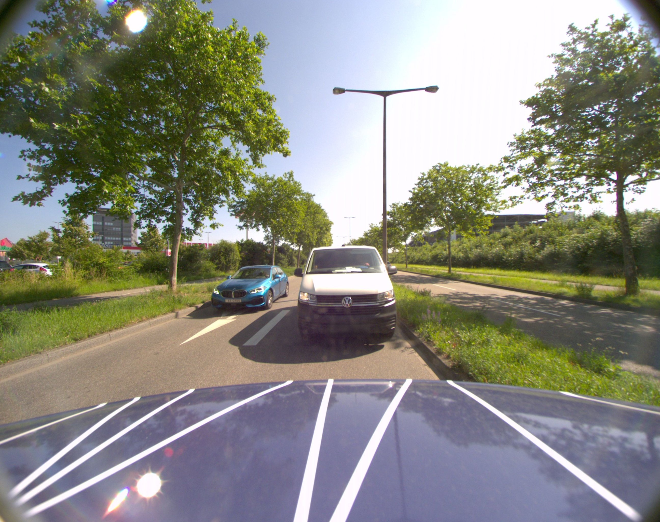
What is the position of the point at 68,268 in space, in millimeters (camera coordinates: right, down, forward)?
(-13888, 270, 12228)

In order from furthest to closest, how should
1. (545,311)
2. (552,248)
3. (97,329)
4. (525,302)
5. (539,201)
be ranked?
(552,248), (539,201), (525,302), (545,311), (97,329)

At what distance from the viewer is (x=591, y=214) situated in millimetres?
26718

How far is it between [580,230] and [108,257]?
42251mm

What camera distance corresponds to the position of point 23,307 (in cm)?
925

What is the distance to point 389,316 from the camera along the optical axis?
406 centimetres

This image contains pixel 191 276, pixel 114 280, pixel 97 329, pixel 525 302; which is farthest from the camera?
pixel 191 276

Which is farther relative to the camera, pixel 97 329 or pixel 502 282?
pixel 502 282

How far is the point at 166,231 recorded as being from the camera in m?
11.2

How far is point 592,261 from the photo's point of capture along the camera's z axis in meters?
19.4

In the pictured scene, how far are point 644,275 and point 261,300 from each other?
2613 cm

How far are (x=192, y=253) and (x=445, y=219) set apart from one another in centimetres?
2564

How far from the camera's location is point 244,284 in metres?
7.82

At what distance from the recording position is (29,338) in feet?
14.8

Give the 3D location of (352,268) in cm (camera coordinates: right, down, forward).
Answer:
(55, 13, 605)

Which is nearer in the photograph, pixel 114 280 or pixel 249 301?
pixel 249 301

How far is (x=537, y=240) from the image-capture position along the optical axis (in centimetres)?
2993

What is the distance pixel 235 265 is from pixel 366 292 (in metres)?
27.0

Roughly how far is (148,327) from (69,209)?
7.49 metres

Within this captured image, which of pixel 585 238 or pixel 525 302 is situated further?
pixel 585 238

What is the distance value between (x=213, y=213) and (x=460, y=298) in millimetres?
12495

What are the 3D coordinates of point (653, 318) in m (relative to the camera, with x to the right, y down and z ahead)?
(9.53, 1.63, 6.85)

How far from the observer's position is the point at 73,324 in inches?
207
